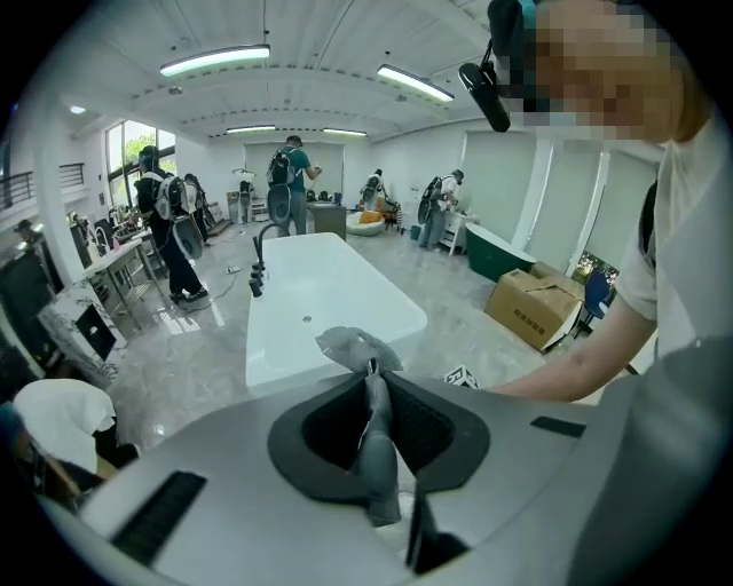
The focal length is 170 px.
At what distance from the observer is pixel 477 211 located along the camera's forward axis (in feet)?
9.581

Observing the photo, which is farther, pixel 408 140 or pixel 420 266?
pixel 408 140

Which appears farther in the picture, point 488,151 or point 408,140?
point 408,140

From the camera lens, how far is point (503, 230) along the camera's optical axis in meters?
2.549

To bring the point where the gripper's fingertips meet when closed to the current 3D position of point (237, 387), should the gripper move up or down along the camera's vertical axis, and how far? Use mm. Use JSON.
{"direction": "down", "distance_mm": 585}

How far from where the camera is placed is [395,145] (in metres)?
4.270

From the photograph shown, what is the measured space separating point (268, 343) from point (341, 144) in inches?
257.07

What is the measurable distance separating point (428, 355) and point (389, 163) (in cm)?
561.5

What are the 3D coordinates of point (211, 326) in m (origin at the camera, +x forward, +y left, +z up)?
(1.250, 1.457, -0.345)

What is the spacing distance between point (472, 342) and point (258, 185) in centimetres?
638.5

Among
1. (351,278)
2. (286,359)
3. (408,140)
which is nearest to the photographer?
(286,359)

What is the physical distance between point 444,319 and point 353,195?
5530 mm

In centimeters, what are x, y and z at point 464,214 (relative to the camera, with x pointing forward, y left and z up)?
(280.0, -176.5, 139.0)

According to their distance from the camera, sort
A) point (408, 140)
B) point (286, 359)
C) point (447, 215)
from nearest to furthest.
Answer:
point (286, 359)
point (447, 215)
point (408, 140)

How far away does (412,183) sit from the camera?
4104mm

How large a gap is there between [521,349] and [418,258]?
2035mm

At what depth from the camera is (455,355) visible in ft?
4.104

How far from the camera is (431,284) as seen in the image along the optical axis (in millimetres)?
2163

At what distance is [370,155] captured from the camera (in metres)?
5.177

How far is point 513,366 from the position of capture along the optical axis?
1.125 m

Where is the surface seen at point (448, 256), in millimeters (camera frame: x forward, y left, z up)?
(3048, -1498, 618)

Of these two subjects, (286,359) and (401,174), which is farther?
(401,174)

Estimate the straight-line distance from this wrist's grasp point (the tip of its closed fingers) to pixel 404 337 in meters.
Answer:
0.613

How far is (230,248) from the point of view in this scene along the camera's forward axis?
2.738 metres

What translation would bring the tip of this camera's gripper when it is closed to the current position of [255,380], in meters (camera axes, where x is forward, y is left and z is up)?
(0.333, 0.358, -0.230)

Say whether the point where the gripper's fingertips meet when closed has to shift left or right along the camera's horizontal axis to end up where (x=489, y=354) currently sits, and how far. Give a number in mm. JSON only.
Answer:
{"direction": "right", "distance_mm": 1026}

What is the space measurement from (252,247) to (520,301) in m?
4.003
